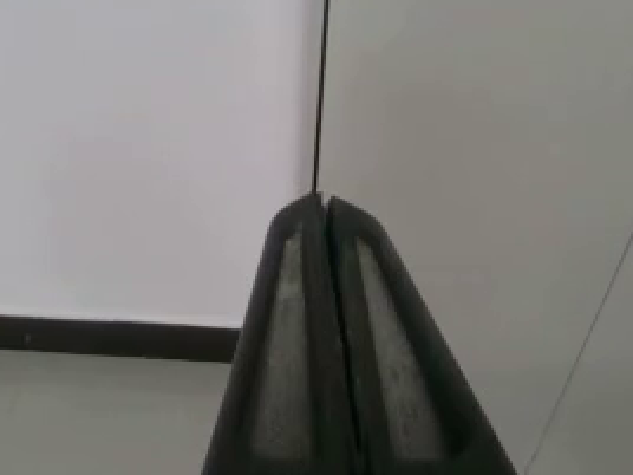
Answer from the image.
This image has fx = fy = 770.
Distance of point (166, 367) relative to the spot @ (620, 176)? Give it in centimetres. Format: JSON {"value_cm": 69.3}
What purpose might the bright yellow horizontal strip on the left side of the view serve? The horizontal strip on the left is dark, nearly black, rather than bright yellow.
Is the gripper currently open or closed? The gripper is closed.
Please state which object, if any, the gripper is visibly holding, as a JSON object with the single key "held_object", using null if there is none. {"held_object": null}
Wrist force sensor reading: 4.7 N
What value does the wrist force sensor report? The wrist force sensor reports a value of 4.7 N.
